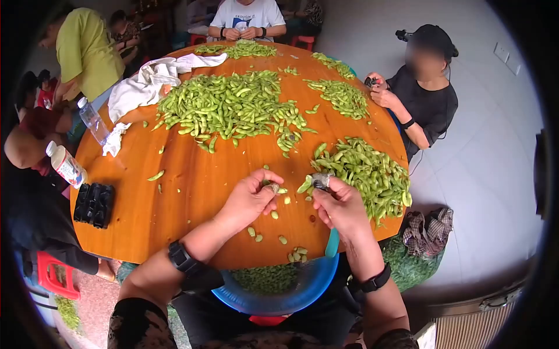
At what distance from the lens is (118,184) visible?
0.322m

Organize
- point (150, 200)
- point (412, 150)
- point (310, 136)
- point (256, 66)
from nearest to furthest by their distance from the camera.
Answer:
point (150, 200) < point (310, 136) < point (256, 66) < point (412, 150)

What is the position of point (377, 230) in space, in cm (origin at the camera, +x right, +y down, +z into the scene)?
(23.6, 13.0, 35.4)

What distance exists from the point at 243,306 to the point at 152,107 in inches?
26.91

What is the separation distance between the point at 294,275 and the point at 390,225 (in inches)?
14.53

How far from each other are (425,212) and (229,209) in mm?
1164

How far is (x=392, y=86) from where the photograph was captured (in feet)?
2.451

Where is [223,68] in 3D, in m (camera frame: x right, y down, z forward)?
(-0.224, -0.448, 0.637)

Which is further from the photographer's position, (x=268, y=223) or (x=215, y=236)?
(x=268, y=223)

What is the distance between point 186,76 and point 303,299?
891 millimetres

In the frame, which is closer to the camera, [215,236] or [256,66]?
[215,236]

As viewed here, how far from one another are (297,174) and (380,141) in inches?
13.57

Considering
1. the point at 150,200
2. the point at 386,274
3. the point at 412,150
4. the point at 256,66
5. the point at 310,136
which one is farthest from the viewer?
the point at 412,150

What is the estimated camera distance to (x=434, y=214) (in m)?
0.682

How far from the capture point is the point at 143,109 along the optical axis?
1.533 feet

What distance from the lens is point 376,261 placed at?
0.227 m

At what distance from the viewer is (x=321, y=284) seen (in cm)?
45.4

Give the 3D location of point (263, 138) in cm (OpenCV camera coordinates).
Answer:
(-3.1, -8.9, 44.5)

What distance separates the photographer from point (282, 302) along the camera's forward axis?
0.434 metres

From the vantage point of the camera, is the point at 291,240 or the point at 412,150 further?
the point at 412,150

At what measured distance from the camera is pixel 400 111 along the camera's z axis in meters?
0.582

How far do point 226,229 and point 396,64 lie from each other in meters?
3.037

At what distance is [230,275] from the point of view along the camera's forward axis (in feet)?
1.696
